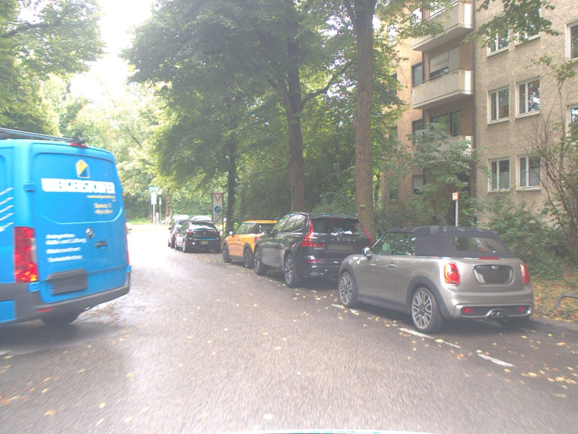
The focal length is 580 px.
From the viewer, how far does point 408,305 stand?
8597 millimetres

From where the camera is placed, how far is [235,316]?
8.99 metres

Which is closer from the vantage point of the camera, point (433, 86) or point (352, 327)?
point (352, 327)

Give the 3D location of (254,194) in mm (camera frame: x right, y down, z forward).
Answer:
(-1603, -989, 26772)

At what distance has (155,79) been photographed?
23.4 meters

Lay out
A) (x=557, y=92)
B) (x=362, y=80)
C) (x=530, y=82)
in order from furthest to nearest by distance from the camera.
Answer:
(x=530, y=82), (x=557, y=92), (x=362, y=80)

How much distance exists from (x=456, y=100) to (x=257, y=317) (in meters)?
21.0

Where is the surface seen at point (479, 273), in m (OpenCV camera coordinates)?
(2.61, 0.74, 7.96)

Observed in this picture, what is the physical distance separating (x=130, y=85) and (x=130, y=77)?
67cm

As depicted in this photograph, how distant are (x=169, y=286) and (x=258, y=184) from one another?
52.0ft

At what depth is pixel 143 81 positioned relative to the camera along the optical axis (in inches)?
858

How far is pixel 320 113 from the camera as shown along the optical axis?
2585 cm

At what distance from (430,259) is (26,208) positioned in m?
5.19

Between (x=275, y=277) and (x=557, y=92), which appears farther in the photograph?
(x=557, y=92)

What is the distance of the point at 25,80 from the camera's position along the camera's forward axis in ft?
106

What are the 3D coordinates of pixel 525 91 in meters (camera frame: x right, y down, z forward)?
(9.52, -4.81, 23.19)

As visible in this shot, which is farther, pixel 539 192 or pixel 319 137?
pixel 319 137

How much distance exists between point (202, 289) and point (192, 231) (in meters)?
14.9

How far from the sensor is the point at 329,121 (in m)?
28.5

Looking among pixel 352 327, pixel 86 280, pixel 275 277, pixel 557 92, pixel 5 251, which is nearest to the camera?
pixel 5 251

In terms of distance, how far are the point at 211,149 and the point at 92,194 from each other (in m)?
25.8

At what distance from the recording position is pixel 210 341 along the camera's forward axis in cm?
719

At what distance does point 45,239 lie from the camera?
252 inches
